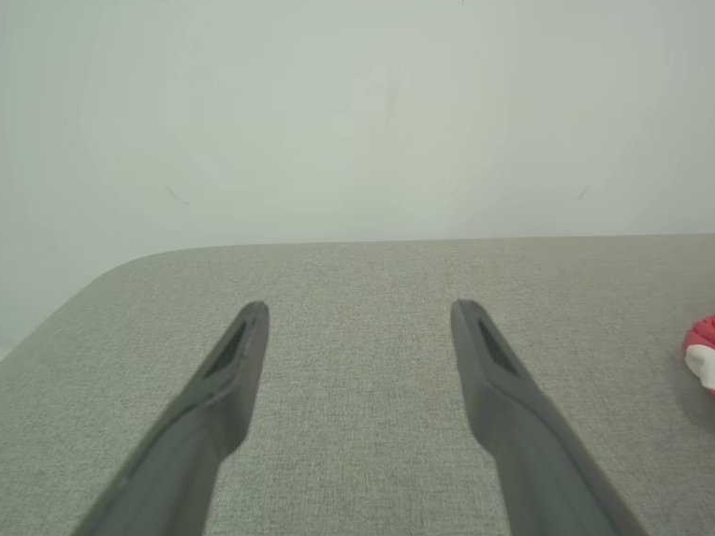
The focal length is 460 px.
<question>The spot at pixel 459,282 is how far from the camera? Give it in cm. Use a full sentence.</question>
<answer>The spot at pixel 459,282 has a depth from the camera of 40 centimetres.</answer>
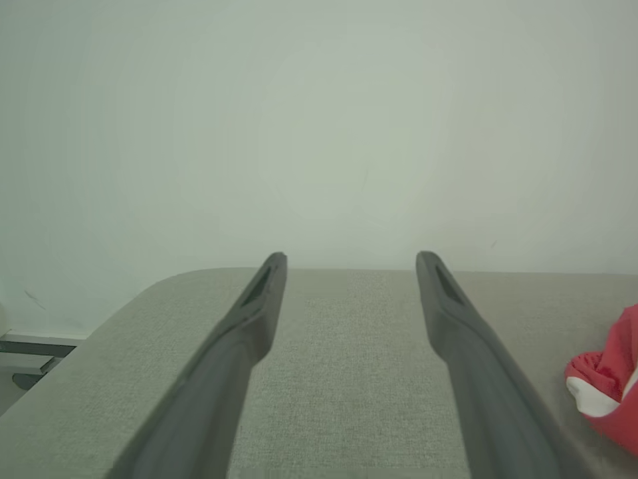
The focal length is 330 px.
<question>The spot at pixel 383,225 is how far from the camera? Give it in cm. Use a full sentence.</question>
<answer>The spot at pixel 383,225 has a depth from the camera of 66 centimetres.</answer>
